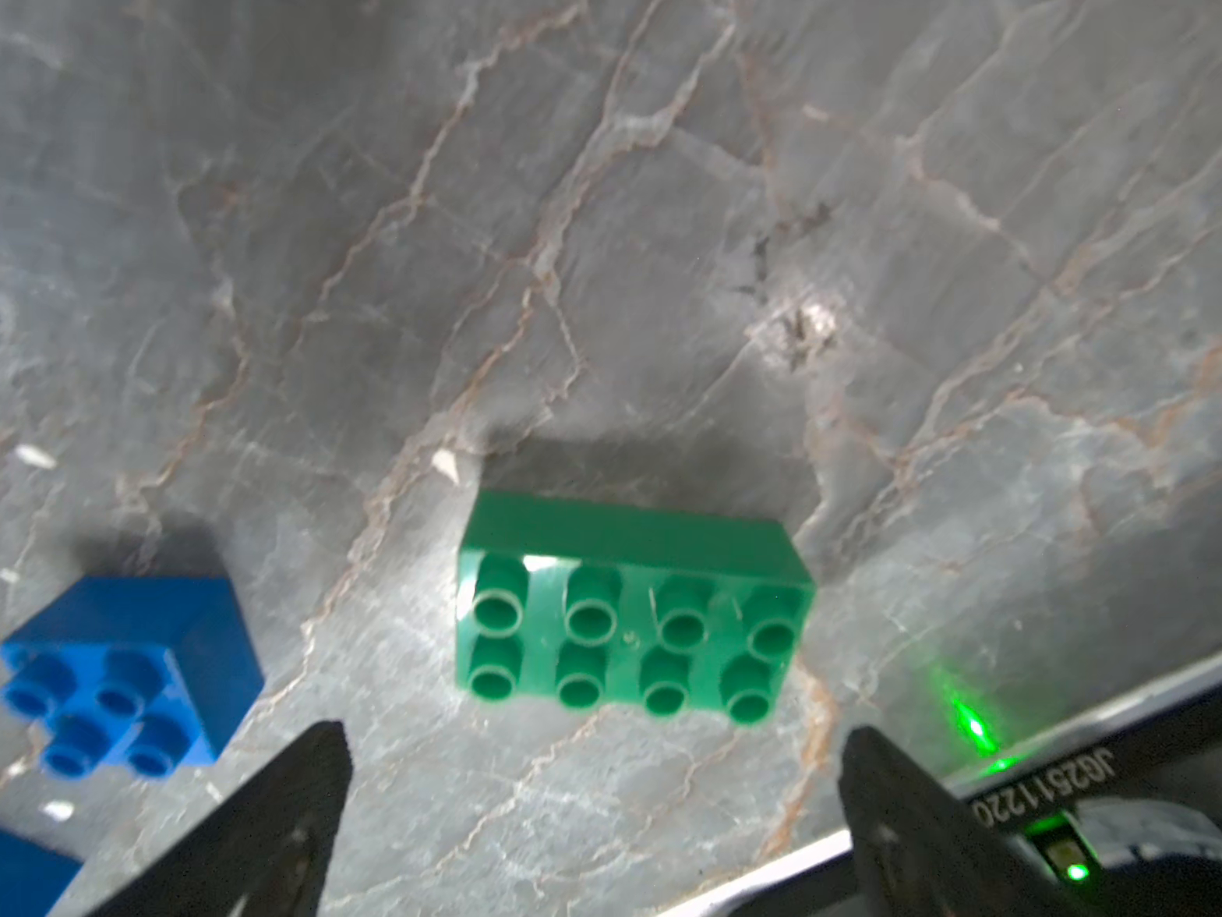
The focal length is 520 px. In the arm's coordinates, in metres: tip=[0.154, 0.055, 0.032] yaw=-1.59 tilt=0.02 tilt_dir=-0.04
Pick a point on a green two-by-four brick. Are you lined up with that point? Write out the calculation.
Green two-by-four brick: pixel (631, 622)
Going straight down, the gripper lands at: (606, 700)
Offset right in the image ≈ 0.005 m
Offset up in the image ≈ 0.017 m
Image right, in the arm's axes = (cos(yaw), sin(yaw)) = (cos(-1.59), sin(-1.59)) = (-0.019, -1.000)
Image up, in the arm's axes = (-sin(yaw), cos(yaw)) = (1.000, -0.019)
Move = offset right * image right + offset up * image up = 0.005 * (-0.019, -1.000) + 0.017 * (1.000, -0.019) = (0.017, -0.005) m
Target = tip + move = (0.154, 0.055) + (0.017, -0.005) = (0.171, 0.050) m
Length of the move = sqrt(0.017^2 + (-0.005)^2) = 0.018 m
Lined up (within 0.02 m)? 0.018 < 0.02, so yes
